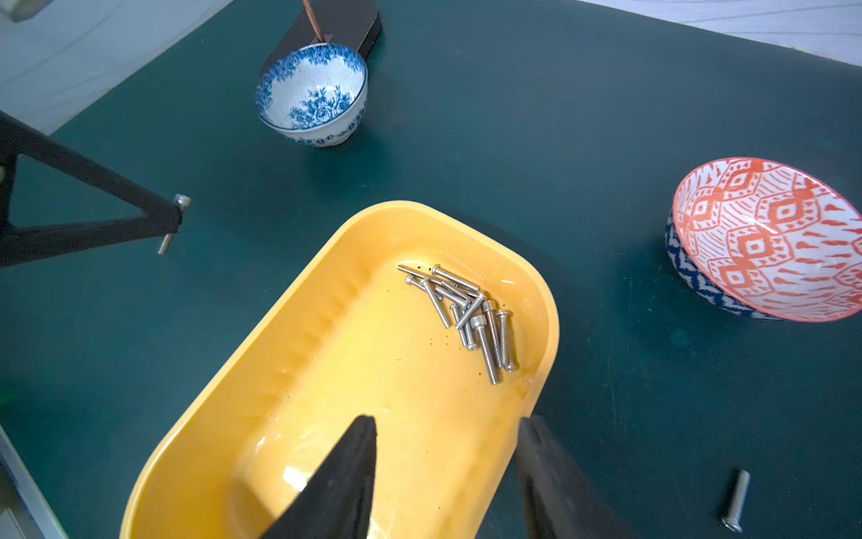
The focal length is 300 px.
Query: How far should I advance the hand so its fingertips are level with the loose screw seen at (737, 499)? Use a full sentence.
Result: The remaining forward travel before the fingers are even with the loose screw seen at (737, 499) is 4.7 centimetres.
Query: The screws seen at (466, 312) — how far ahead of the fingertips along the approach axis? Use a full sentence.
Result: Counting only the direction the gripper points, the screws seen at (466, 312) are ahead of the jaw tips by 14.2 centimetres.
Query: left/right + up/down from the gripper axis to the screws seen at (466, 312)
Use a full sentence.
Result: In the gripper's frame, pointing the fingers straight at the screws seen at (466, 312) calls for a shift of 2.2 centimetres to the right and 5.5 centimetres down.
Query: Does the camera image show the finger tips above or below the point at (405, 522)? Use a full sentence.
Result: The finger tips appear above the point at (405, 522) in the camera image.
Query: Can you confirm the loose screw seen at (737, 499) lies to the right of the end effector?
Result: yes
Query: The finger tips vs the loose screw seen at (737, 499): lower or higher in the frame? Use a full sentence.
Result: The finger tips are higher in the frame.
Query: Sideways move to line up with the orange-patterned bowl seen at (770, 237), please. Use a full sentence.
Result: The lateral move that lines the hand up with the orange-patterned bowl seen at (770, 237) is 26.4 centimetres to the right.
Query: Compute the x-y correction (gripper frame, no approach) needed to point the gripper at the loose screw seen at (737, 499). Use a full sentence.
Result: The in-plane displacement from the gripper axis to the loose screw seen at (737, 499) amounts to 18.7 centimetres to the right and 12.0 centimetres down.
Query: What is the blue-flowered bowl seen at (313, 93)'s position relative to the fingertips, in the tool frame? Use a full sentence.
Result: In the tool frame, the blue-flowered bowl seen at (313, 93) is offset from the fingertips by 14.8 centimetres to the left, 9.7 centimetres up and 33.2 centimetres forward.
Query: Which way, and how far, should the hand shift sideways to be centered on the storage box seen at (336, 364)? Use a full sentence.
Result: Lining my fingers up with the storage box seen at (336, 364) takes a sideways move of 8.4 centimetres to the left.
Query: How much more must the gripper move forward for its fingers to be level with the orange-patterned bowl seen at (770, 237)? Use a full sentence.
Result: The forward distance from the fingertips along the gripper's pointing direction to the orange-patterned bowl seen at (770, 237) is 16.4 centimetres.
